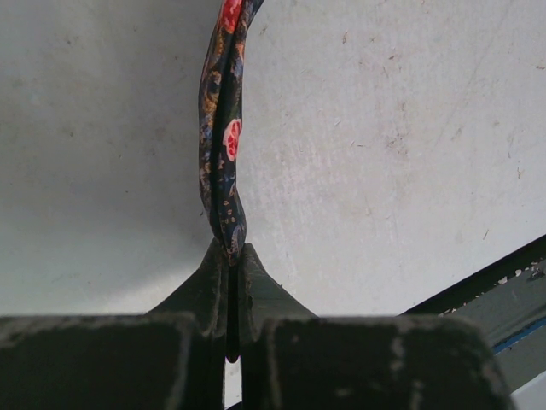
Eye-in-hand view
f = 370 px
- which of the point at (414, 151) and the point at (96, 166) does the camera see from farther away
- the point at (414, 151)
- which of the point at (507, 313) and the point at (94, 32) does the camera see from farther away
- the point at (507, 313)
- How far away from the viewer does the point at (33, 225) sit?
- 0.122 metres
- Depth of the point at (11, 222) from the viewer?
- 0.119 metres
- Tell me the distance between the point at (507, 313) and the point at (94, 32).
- 0.300 metres
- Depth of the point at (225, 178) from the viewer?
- 0.110 metres
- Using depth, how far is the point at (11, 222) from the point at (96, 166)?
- 0.035 metres
